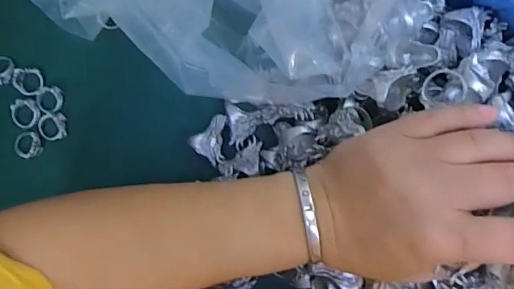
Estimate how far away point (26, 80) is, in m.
0.35
